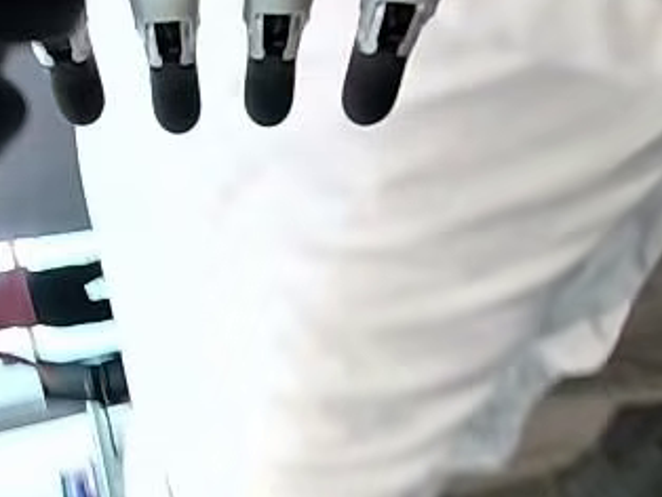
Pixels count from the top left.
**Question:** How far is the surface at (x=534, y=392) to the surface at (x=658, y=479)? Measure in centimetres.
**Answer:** 55.2 centimetres

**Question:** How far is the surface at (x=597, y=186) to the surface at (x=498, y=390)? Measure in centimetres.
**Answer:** 17.0 centimetres

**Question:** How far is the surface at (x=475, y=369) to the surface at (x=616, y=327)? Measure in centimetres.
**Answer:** 7.3 centimetres

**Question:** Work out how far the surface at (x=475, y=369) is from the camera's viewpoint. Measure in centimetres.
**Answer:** 41.2 centimetres

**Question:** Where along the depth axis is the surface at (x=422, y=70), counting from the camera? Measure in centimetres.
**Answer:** 29.5 centimetres

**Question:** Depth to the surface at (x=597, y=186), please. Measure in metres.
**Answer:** 0.324 metres

